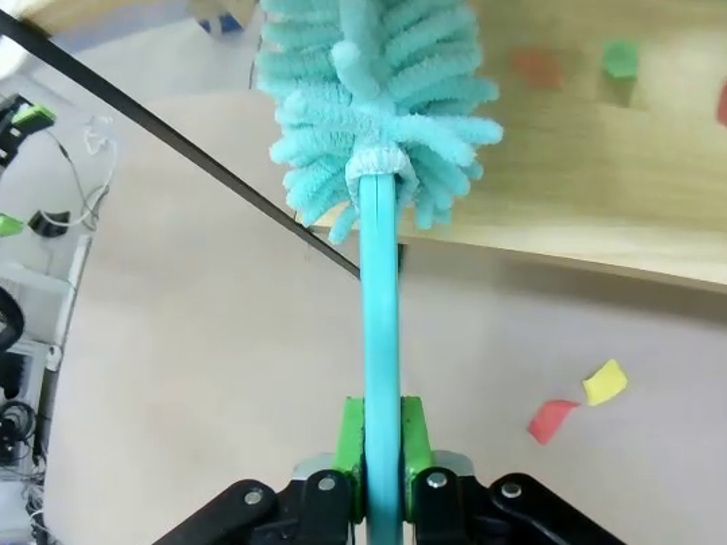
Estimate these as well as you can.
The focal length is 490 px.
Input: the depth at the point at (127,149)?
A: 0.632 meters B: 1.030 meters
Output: A
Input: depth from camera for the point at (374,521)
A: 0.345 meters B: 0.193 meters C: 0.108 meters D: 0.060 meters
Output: C
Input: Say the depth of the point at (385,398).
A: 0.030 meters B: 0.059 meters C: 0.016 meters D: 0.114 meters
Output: D
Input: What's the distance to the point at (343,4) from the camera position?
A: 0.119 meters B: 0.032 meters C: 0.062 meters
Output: A
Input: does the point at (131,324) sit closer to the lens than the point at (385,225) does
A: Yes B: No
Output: B
